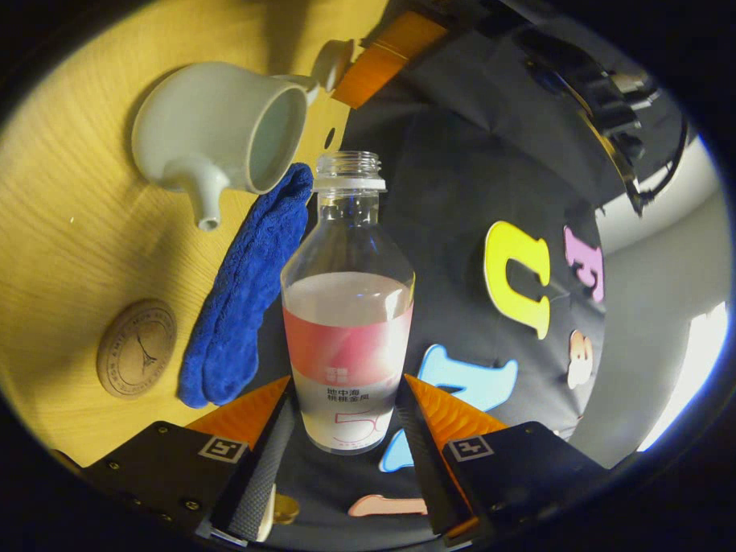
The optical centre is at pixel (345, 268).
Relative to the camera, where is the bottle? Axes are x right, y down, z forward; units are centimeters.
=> (0.2, 0.3, 9.0)
